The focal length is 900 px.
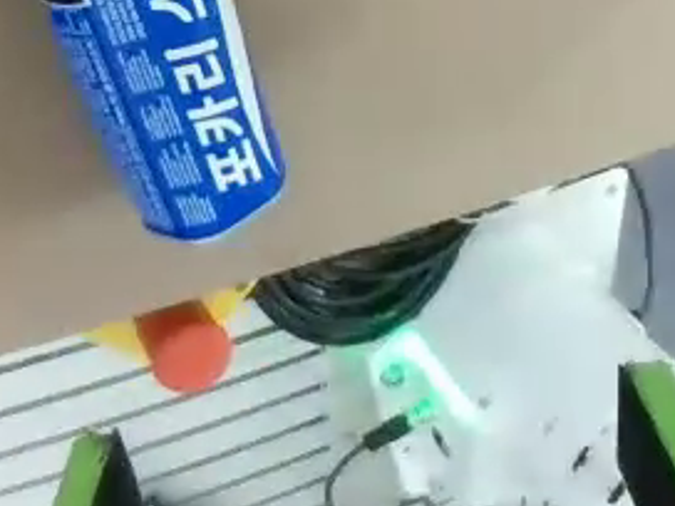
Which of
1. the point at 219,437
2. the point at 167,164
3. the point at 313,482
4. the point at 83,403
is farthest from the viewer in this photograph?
the point at 313,482

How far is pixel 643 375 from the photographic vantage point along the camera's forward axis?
13.5 centimetres

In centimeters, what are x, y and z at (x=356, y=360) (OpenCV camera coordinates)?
(1.2, 6.9, 56.9)

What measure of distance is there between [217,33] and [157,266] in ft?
0.38

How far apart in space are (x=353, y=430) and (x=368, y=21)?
1.173ft

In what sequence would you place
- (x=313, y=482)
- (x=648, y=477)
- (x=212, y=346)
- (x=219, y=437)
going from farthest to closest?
(x=313, y=482) > (x=219, y=437) > (x=212, y=346) > (x=648, y=477)

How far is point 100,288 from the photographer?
1.072 ft

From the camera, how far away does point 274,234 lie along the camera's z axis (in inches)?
13.91

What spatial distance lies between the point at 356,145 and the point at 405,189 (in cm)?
3.6

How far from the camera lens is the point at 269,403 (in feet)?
1.88

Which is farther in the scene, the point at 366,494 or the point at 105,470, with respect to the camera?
the point at 366,494

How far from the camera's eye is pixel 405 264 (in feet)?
1.72

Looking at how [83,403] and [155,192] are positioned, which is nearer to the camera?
[155,192]

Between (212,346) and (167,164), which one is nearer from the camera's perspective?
(167,164)

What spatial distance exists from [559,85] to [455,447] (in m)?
0.27

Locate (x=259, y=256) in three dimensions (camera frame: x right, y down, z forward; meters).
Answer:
(-0.031, 0.002, 0.355)

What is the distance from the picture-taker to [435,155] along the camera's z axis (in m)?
0.37

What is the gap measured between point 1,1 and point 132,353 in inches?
8.71

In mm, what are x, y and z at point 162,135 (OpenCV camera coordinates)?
(-50, -33, 253)

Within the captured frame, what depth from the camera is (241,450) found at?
583mm

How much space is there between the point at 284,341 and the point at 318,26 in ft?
0.90

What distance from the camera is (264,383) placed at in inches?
22.14

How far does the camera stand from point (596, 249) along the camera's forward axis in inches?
24.51
